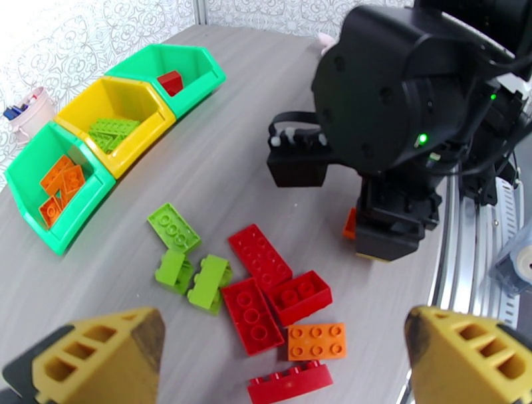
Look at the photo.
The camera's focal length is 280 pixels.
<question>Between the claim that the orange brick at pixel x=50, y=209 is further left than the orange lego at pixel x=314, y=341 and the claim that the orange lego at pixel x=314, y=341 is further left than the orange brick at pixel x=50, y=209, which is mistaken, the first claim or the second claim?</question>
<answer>The second claim</answer>
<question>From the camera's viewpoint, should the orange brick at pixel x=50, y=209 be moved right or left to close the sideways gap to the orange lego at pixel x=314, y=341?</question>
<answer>Right</answer>
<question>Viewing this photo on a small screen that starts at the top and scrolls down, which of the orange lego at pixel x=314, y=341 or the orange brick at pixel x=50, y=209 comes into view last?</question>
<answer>The orange lego</answer>
